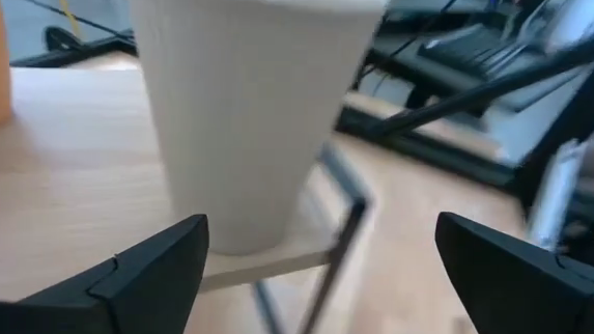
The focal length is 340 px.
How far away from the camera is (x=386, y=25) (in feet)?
2.575

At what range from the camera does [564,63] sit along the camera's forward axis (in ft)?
1.313

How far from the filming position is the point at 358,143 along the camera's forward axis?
1.757 ft

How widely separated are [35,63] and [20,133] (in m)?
0.425

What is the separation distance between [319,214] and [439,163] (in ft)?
1.321

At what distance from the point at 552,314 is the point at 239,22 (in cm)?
9.4

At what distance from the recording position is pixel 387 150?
537mm

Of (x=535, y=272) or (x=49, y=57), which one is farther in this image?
(x=49, y=57)

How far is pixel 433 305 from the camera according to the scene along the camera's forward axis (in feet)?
1.053

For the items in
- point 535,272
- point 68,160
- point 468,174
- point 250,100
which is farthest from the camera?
point 468,174

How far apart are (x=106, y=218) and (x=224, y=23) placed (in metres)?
0.111

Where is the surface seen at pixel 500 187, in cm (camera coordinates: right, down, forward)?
(30.6, 3.1, 50.4)

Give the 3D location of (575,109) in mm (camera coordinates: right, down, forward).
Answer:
(351, -72, 422)

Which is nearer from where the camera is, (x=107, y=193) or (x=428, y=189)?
(x=107, y=193)

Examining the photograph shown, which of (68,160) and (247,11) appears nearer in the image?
(247,11)

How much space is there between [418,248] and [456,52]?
1.794ft

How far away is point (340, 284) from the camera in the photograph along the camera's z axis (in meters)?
0.320

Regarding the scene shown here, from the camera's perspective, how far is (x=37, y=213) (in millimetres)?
144

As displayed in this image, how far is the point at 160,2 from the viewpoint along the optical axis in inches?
3.46

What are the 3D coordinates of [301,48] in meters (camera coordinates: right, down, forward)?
(0.001, -0.032, 0.091)

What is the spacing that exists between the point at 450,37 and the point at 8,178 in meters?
0.930

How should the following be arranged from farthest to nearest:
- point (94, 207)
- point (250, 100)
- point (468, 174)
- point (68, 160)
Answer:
point (468, 174), point (68, 160), point (94, 207), point (250, 100)

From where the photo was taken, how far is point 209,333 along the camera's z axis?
261mm
